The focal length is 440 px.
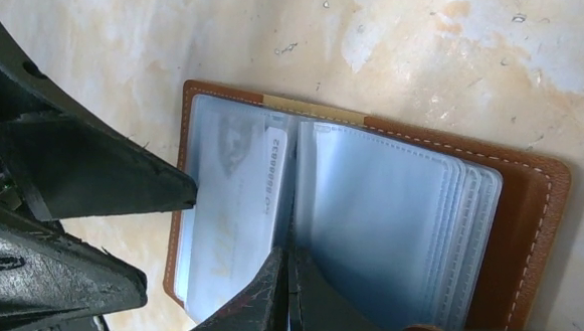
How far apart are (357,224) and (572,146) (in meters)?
0.057

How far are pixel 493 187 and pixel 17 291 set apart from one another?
136 mm

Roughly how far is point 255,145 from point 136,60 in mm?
126

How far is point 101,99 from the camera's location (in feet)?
0.925

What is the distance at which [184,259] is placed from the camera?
19.7cm

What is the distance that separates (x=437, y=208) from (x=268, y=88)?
0.272ft

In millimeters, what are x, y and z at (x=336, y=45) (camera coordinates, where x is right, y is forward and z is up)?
(14, 140, 38)

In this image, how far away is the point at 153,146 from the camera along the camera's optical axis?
23.2 centimetres

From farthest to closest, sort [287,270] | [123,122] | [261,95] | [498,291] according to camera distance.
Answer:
1. [123,122]
2. [261,95]
3. [287,270]
4. [498,291]

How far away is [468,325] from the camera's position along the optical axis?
108 mm

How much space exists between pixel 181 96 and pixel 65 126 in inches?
2.19

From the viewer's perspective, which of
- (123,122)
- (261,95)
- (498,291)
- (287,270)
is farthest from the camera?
(123,122)

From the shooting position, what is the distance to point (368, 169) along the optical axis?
122 mm

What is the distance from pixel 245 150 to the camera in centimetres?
15.8

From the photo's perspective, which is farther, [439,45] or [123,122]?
[123,122]

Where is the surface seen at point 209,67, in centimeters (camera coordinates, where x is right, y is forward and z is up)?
(-3.6, 19.3, 4.2)

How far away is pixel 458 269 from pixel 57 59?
34.0 centimetres

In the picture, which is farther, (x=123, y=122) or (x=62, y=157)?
(x=123, y=122)

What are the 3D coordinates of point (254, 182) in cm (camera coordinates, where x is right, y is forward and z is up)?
(-1.3, 15.5, -0.6)

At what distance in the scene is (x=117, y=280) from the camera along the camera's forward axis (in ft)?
0.417

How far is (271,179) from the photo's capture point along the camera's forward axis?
0.147 meters

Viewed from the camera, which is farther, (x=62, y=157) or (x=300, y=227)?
(x=62, y=157)

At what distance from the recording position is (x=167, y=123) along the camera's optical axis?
221mm
